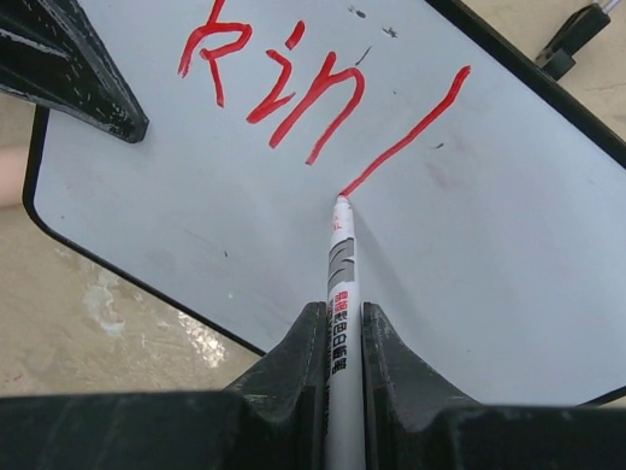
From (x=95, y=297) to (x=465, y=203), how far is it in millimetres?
234

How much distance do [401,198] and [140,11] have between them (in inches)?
4.33

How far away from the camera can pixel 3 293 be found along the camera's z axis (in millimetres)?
298

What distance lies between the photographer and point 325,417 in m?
0.100

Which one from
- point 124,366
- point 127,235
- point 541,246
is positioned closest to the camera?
point 541,246

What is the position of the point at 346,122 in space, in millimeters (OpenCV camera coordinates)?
(12, -39, 166)

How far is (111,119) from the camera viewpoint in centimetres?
18.7

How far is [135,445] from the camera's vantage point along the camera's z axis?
0.032 meters

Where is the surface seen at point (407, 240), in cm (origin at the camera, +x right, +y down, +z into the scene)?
(3.9, 0.2, 19.2)

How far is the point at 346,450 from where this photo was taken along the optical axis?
9.2cm

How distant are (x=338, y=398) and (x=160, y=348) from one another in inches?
8.80

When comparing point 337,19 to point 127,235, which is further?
point 127,235

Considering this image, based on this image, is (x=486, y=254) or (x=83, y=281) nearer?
(x=486, y=254)

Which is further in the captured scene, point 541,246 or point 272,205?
point 272,205

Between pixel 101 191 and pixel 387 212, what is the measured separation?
13.3 centimetres

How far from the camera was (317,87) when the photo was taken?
6.35 inches

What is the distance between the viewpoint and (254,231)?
8.50 inches

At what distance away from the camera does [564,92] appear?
5.41 inches

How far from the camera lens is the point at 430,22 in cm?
13.8

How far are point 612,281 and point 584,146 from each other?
61 mm

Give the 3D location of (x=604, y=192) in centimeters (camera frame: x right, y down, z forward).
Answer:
(9.8, -1.4, 15.1)

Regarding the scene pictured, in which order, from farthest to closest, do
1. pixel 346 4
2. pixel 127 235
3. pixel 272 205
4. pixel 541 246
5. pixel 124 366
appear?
pixel 124 366
pixel 127 235
pixel 272 205
pixel 541 246
pixel 346 4

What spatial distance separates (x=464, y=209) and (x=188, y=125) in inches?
4.32
